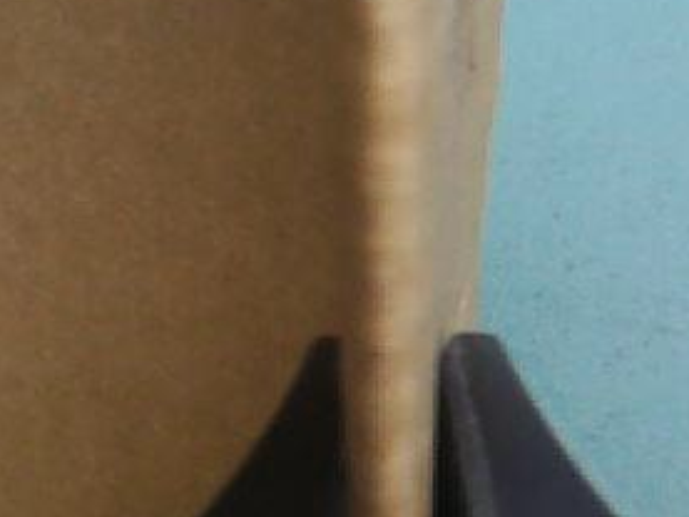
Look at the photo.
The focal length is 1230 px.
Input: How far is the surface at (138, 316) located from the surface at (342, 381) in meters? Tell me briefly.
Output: Roughly 0.077 metres.
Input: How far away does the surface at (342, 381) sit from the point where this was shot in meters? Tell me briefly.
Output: Its depth is about 0.108 metres.
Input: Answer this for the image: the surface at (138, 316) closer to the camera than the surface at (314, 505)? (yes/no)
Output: No
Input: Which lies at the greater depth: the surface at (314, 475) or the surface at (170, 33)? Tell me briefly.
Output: It would be the surface at (170, 33).
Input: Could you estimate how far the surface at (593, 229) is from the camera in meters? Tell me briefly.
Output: Close to 0.399 metres.
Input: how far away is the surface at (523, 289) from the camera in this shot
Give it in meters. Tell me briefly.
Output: Its depth is about 0.396 metres.
